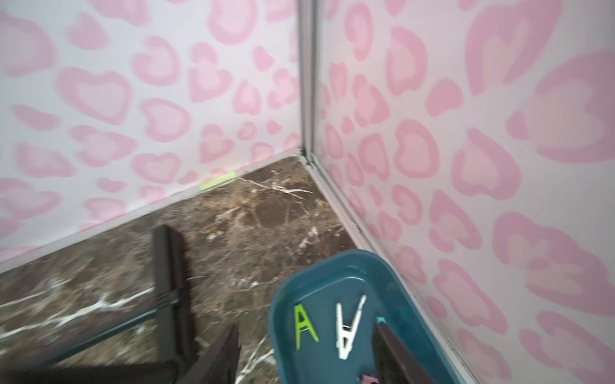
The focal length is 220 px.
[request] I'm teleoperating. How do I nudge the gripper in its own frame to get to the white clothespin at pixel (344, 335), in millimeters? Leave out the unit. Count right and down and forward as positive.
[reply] [+50, +193, +112]
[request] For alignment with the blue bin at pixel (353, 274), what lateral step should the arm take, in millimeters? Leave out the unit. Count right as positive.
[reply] +70
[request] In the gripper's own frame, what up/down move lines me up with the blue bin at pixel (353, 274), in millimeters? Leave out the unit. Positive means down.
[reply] +156
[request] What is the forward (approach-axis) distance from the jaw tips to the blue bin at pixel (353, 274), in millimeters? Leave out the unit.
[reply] 174
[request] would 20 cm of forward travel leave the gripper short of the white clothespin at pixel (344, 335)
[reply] nope
